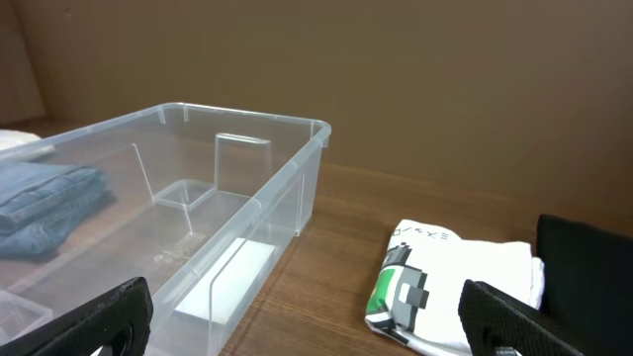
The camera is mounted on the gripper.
The distance between the camera and the surface at <355, 160> comes out to 644 mm.
Comparing how far the surface at <599, 135> and the surface at <20, 169> are from the camera, the farther is the surface at <599, 135>.
From where the picture was taken, the surface at <544, 183> is about 545 mm away.
Taking depth into account, the surface at <544, 183> and the surface at <352, 189> are 328 mm apart.
Between the surface at <298, 296> and the surface at <20, 169>, the distance is 303 mm.
